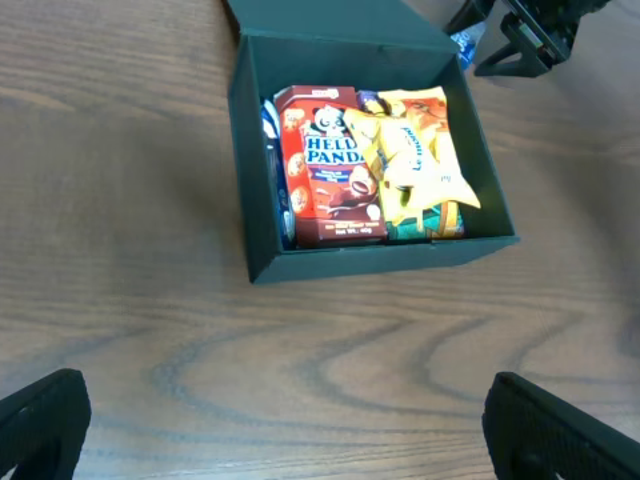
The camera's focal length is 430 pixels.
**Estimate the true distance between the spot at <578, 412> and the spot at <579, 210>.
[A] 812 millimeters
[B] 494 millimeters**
B

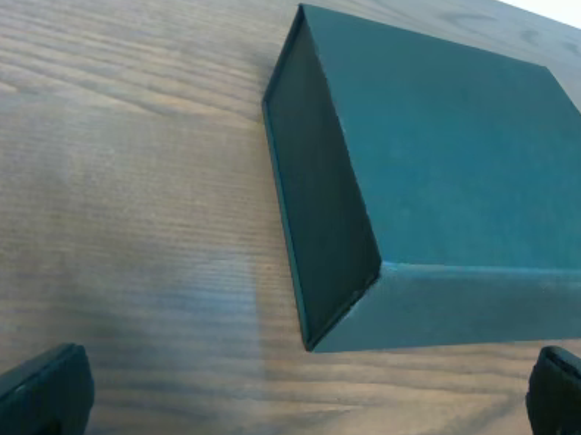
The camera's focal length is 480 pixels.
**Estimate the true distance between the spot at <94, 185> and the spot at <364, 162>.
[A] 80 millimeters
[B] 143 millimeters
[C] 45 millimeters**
B

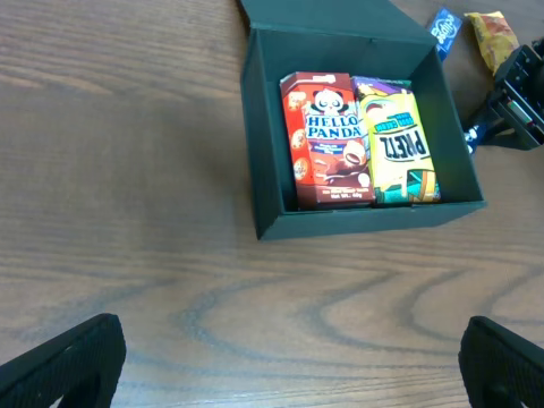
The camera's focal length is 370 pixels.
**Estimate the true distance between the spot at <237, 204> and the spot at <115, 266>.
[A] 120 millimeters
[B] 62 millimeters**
A

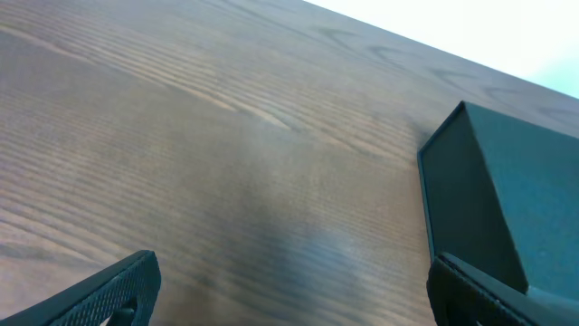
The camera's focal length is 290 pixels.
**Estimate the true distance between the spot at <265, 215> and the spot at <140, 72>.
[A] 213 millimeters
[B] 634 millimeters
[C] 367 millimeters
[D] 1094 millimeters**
A

